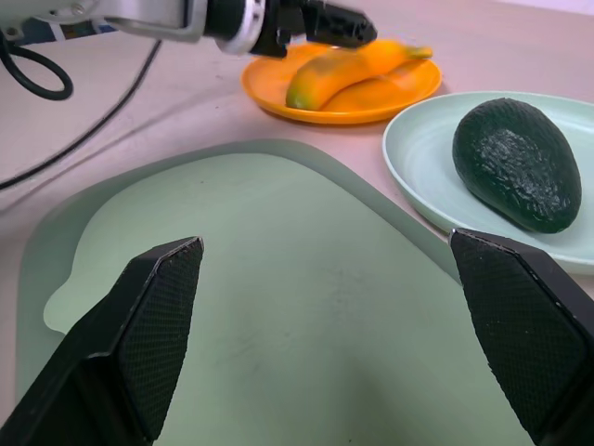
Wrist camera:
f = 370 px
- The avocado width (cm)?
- 8.4 cm
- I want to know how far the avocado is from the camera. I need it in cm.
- 21.0 cm
